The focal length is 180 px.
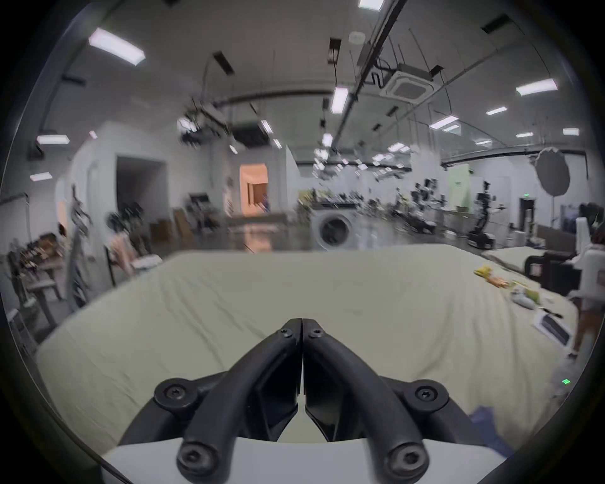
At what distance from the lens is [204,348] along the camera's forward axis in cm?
31.7

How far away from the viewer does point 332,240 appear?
234.2cm

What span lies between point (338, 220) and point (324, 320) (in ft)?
6.34

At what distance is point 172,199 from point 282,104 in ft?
19.59

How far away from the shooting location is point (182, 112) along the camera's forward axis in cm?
442.6

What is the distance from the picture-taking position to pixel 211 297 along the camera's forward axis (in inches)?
20.80

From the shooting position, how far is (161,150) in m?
3.66

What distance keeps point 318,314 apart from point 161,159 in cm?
591.6

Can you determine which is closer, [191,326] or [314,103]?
[191,326]

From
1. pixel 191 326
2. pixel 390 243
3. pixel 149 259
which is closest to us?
pixel 191 326

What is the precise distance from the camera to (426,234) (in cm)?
432.3

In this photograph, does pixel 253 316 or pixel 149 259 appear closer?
pixel 253 316

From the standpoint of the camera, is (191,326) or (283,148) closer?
(191,326)

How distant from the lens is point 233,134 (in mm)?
5112

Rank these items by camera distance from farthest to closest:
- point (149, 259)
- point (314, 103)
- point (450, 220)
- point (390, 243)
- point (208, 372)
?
point (314, 103), point (450, 220), point (390, 243), point (149, 259), point (208, 372)

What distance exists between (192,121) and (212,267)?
20.694 feet

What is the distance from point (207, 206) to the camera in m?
5.67

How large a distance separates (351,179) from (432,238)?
4.90 metres

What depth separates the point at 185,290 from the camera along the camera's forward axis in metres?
0.56

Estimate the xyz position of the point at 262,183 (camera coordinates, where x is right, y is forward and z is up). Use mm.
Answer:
(-1630, 6849, 2364)

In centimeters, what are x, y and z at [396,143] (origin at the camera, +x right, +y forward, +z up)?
(457.0, 711.1, 482.3)

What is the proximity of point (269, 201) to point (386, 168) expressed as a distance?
569.2cm

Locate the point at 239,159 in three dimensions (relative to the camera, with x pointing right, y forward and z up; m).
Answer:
(-2.609, 6.561, 3.410)
